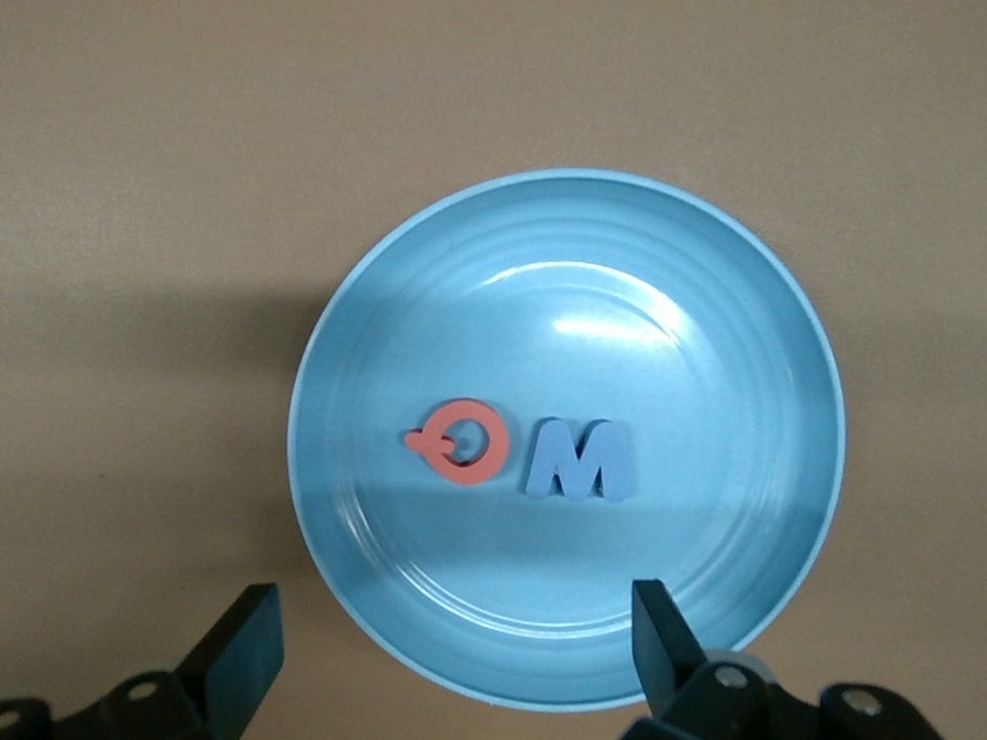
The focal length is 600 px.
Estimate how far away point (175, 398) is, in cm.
23.2
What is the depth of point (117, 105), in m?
0.219
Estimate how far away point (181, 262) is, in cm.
22.6
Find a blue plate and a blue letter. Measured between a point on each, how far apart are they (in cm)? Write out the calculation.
Blue plate: at (577, 296), depth ≈ 22.7 cm
Blue letter: at (602, 458), depth ≈ 22.7 cm
Gap in the image plane ≈ 6.2 cm
Depth gap = 22.7 − 22.7 = 0.0 cm
Total distance = √(gap in the image plane² + depth gap²) = √(6.2² + 0.0²) = 6.2 cm
